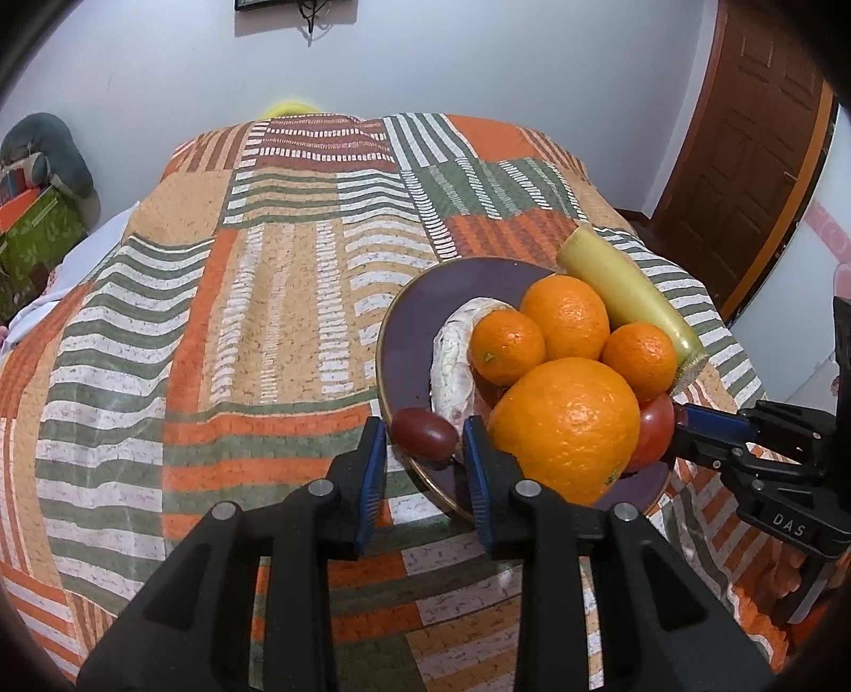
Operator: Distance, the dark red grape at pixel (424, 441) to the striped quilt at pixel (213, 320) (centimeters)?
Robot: 15 cm
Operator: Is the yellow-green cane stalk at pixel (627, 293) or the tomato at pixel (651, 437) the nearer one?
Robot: the tomato
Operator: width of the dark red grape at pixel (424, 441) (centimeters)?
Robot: 3 cm
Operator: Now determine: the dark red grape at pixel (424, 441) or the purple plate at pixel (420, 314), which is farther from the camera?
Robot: the purple plate
